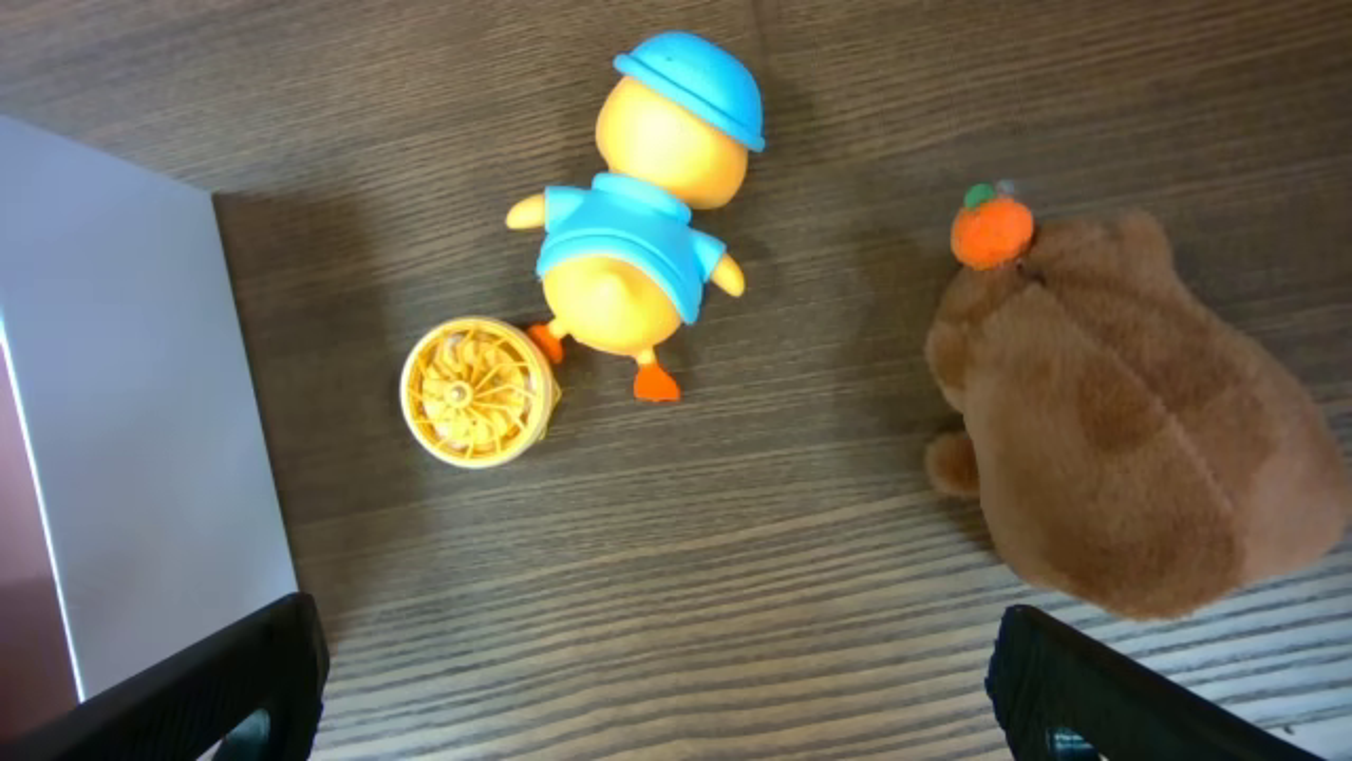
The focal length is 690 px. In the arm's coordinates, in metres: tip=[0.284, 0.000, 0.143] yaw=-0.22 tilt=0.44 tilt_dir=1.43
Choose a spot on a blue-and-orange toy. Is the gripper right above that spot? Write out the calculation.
Blue-and-orange toy: pixel (626, 267)
Spot straight below the gripper: (686, 479)
Gap right in the picture ≈ -0.017 m
Gap up in the picture ≈ 0.068 m
Picture right, in the arm's axes = (cos(yaw), sin(yaw)) = (cos(-0.22), sin(-0.22)) = (0.976, -0.218)
Picture up, in the arm's axes = (-sin(yaw), cos(yaw)) = (0.218, 0.976)
Move = gap right × picture right + gap up × picture up = -0.017 × (0.976, -0.218) + 0.068 × (0.218, 0.976) = (-0.002, 0.070) m
Goal = tip + move = (0.284, 0.000) + (-0.002, 0.070) = (0.282, 0.070) m
Distance to move = √((-0.002)² + 0.070²) = 0.070 m
Lined up (within 0.02 m)? 0.070 ≥ 0.02, so no
